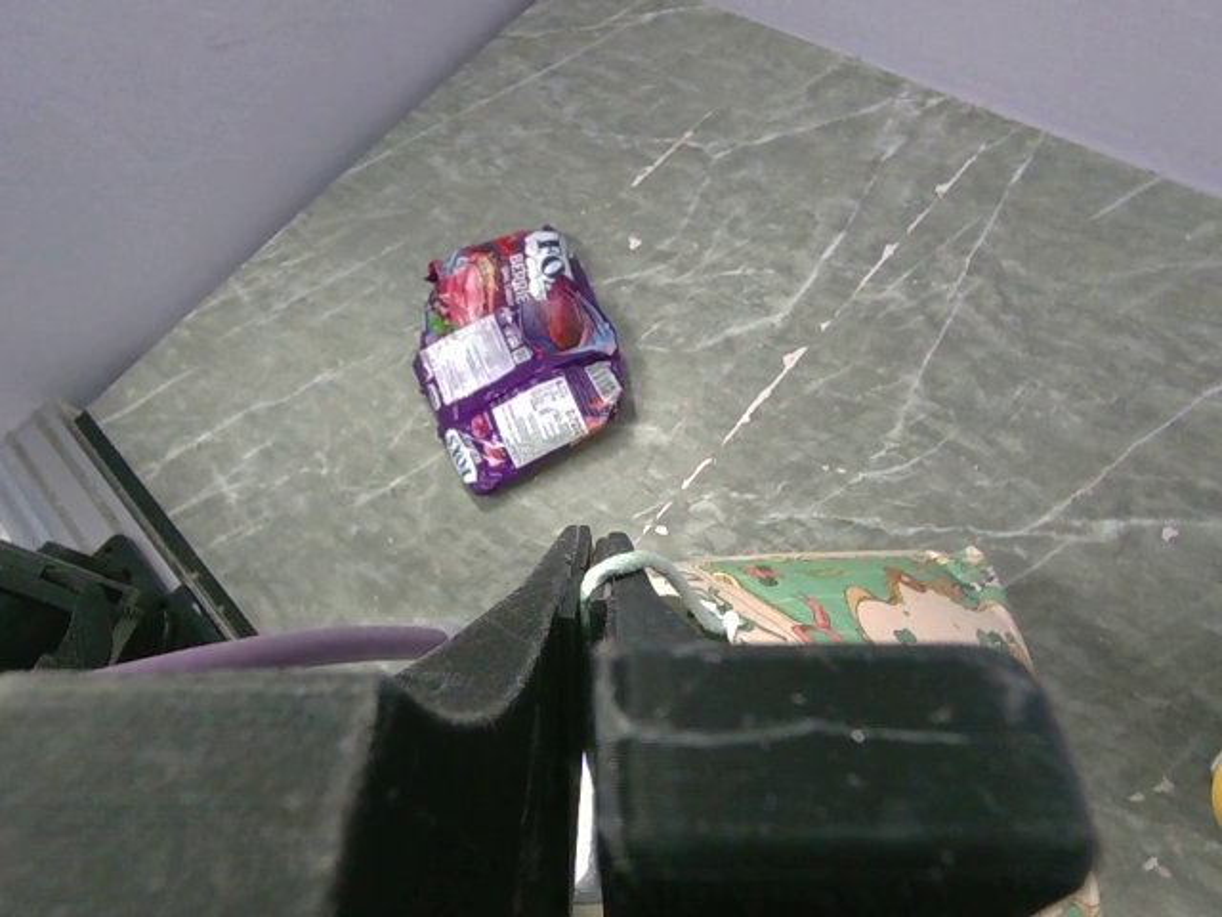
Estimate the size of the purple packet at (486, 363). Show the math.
True span ≈ 15.0 cm
Edge pixels: (425, 395), (599, 306)
Span in pixels = sqrt((599 - 425)^2 + (395 - 306)^2) = 195 px
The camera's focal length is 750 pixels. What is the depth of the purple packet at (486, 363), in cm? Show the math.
Distance from the camera = focal length * true span / span in pixels = 750 * 15.0 / 195 = 57.7 cm
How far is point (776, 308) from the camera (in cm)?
58.3
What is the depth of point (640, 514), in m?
0.535
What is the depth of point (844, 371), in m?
0.548
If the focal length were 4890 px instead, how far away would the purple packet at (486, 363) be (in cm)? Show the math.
Distance from the camera = focal length * true span / span in pixels = 4890 * 15.0 / 195 = 376.2 cm
